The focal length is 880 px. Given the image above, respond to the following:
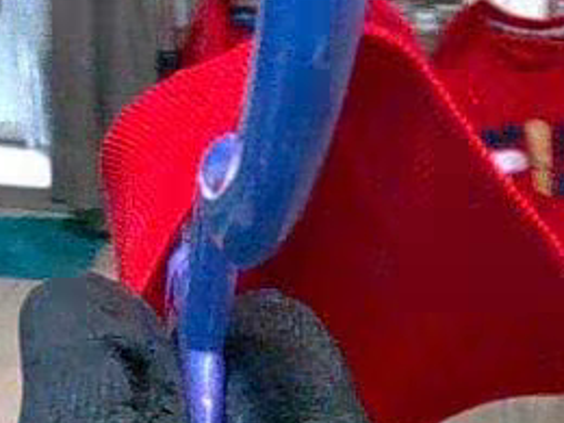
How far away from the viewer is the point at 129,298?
8.4 centimetres

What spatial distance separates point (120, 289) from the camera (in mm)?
85

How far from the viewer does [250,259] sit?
0.213 feet

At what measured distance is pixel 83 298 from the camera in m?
0.082

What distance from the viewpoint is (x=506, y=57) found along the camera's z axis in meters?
0.967

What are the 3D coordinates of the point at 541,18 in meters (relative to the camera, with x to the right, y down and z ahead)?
(0.251, -0.190, 0.939)

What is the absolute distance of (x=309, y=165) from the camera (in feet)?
0.204

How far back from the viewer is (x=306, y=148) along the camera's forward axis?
0.061 m

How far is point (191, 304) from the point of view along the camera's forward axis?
75mm

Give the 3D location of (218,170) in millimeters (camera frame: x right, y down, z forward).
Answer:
(-5, -3, 66)

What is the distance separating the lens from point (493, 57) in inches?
38.53
